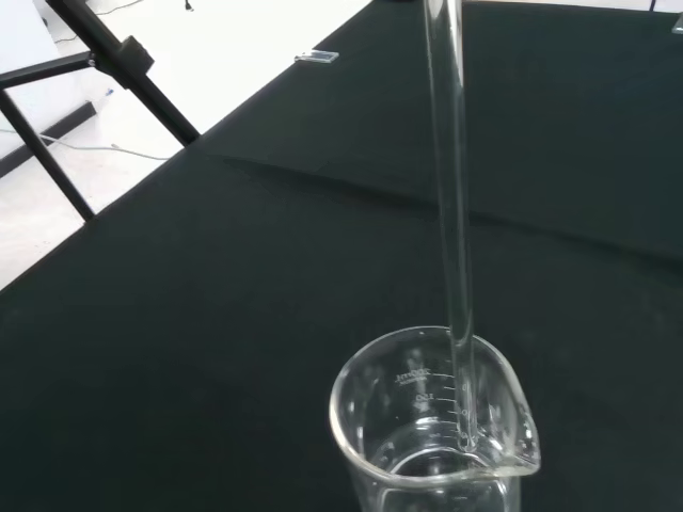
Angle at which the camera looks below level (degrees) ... 41
